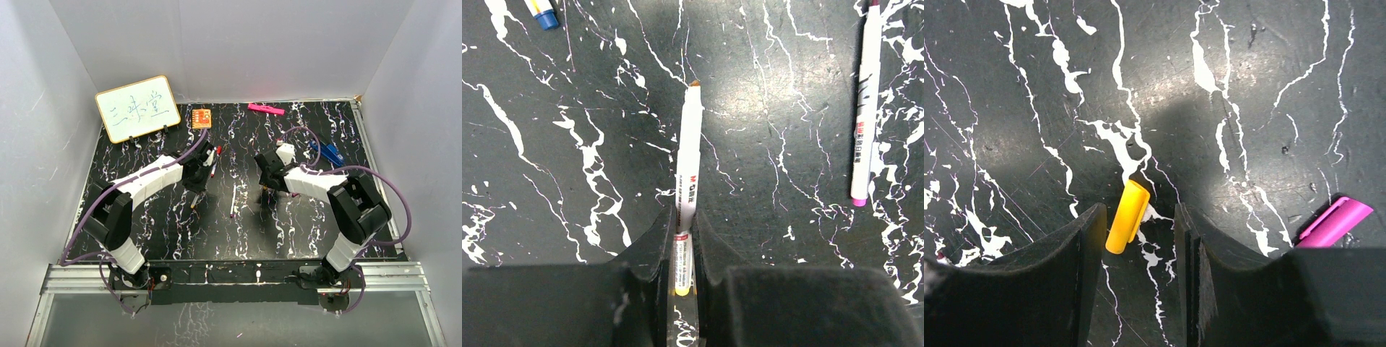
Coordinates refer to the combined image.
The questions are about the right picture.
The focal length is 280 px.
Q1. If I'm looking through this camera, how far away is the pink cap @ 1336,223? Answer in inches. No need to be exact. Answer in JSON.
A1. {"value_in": 6}

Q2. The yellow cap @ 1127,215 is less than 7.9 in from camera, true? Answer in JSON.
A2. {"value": true}

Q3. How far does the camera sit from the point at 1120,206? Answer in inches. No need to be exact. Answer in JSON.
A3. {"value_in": 6}

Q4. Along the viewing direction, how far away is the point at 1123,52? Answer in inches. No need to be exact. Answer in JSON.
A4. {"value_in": 6}

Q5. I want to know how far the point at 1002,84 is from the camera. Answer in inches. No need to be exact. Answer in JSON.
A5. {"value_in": 6}

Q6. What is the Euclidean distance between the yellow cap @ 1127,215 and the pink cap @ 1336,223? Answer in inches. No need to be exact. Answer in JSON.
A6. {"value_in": 4}

